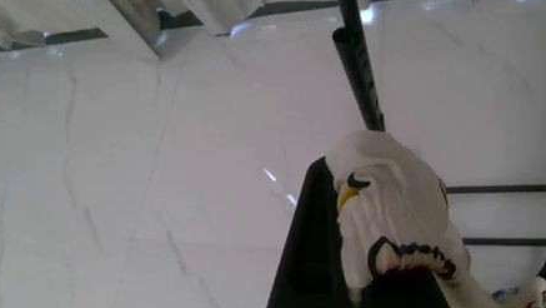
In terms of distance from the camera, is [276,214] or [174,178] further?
[174,178]

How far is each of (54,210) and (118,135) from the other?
1.211 feet

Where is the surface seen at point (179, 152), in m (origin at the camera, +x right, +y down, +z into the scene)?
(-0.331, -0.004, 1.490)

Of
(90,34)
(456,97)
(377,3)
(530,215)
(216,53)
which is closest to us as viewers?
(530,215)

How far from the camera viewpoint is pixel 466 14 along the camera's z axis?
1285 millimetres

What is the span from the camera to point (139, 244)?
4.535ft

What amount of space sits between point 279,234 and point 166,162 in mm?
537

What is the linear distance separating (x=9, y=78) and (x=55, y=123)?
49.0cm

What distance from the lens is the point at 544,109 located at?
107.7 centimetres

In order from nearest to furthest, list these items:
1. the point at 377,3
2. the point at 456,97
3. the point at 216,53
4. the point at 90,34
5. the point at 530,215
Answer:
the point at 530,215 → the point at 456,97 → the point at 377,3 → the point at 216,53 → the point at 90,34

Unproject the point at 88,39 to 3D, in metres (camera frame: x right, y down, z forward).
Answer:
(-0.841, -0.521, 1.956)

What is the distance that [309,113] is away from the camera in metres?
1.357

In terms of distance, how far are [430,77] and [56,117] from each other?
1.527 meters

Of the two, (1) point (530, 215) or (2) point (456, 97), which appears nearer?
(1) point (530, 215)

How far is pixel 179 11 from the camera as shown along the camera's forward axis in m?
1.716

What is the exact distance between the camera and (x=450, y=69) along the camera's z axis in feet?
4.045

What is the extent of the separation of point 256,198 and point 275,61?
52.1cm

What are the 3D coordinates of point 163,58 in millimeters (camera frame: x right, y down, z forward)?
(-445, -388, 1727)

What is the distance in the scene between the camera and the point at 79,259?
145.0cm

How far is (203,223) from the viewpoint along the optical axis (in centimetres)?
132.7

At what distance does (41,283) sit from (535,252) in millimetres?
1566

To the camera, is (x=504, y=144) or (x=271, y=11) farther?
(x=271, y=11)

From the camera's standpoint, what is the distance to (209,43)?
1.666m
